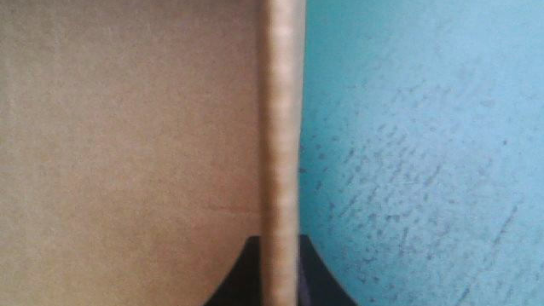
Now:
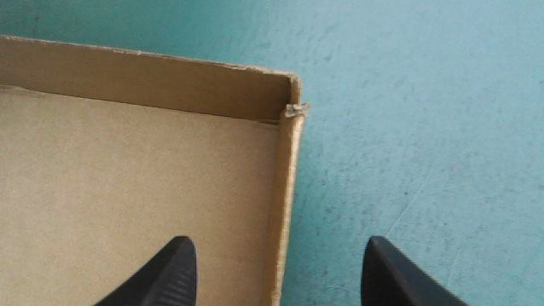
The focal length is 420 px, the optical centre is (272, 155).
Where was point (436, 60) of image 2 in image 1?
out of view
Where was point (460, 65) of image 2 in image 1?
out of view
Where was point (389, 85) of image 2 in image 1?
out of view
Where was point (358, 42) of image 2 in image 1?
out of view
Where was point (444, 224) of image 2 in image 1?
out of view
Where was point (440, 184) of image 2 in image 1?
out of view
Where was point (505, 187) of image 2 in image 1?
out of view
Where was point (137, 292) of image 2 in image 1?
on the gripper
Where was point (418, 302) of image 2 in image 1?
on the gripper
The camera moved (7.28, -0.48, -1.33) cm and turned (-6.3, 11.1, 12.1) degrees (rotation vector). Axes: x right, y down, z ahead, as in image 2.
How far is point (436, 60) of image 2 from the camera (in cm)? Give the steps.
Match in image 1: out of view, so can't triangulate
Depth ≈ 28.5 cm
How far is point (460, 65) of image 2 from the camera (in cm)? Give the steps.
Match in image 1: out of view, so can't triangulate
Depth ≈ 28.5 cm
